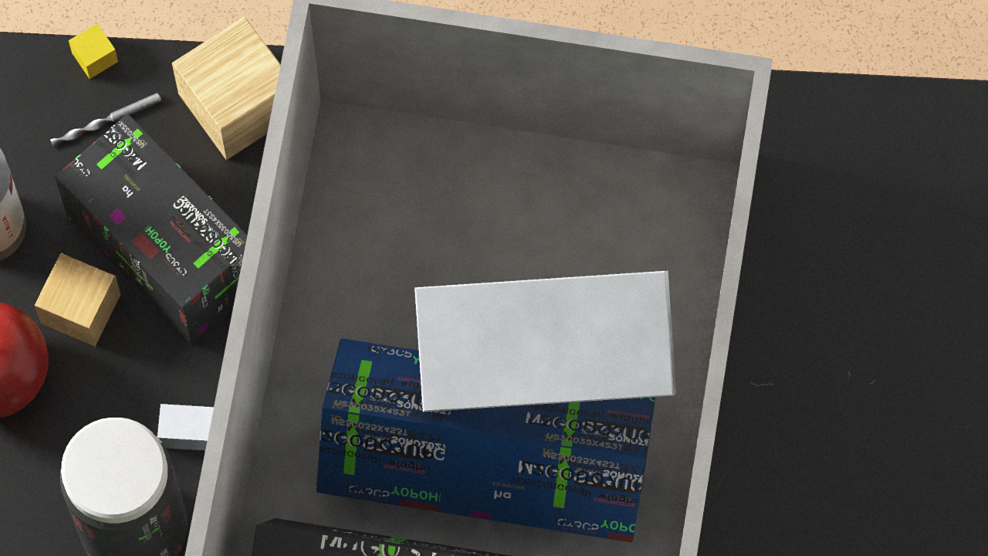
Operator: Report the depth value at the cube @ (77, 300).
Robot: 8.5 feet
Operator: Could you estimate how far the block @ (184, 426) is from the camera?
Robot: 8.4 feet
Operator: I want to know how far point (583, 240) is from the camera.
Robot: 8.6 feet
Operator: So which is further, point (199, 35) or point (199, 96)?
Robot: Point (199, 35)
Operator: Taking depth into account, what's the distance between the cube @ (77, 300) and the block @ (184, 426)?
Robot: 0.4 feet
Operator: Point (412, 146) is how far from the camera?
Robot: 8.7 feet
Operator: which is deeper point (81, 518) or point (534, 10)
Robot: Point (534, 10)
